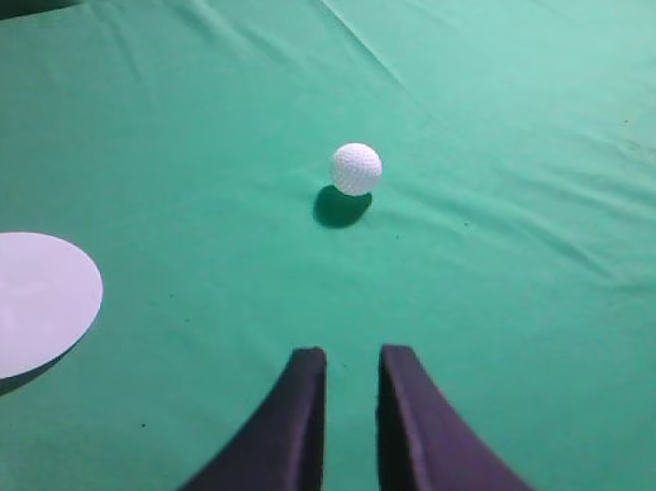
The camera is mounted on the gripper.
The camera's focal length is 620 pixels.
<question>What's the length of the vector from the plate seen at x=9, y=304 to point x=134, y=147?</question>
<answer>roughly 17.1 cm</answer>
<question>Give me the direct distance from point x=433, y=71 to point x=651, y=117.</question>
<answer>roughly 19.9 cm</answer>
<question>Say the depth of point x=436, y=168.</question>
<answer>roughly 50.1 cm</answer>
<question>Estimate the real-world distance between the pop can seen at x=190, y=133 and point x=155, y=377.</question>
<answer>pop can not found</answer>
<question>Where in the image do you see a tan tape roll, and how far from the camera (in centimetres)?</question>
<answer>no tan tape roll in this image</answer>
